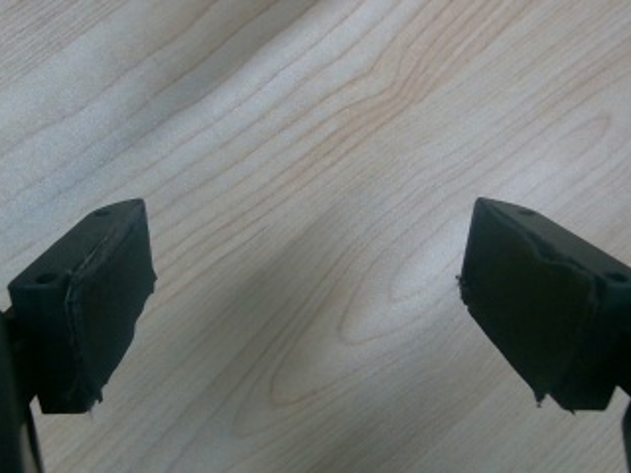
Measure the straight-line distance from the spot at pixel 403,428 to the spot at pixel 221,154. (in cm)
10.8 centimetres.
Let me know the depth of the spot at pixel 172,357. (in cm)
13.1 centimetres.
20 centimetres — is the spot at pixel 413,168 closer than that to the camera? Answer yes or no.
Yes.
Distance, the spot at pixel 292,318 to the spot at pixel 97,430 (cm)?
6.9 centimetres.
Estimate, in the real 3D scene, the distance from the spot at pixel 172,357 to the spot at pixel 306,243. (in cm)
5.6 centimetres.
What's the camera depth reading for the spot at pixel 292,318 (cm)?
13.8 centimetres.
Checking: how far is the spot at pixel 403,428 from my camera right now (cm)?
14.3 centimetres.
Tell me how far into the scene the spot at pixel 306,243 sits, measured from the camera. (in cm)
14.1 centimetres.
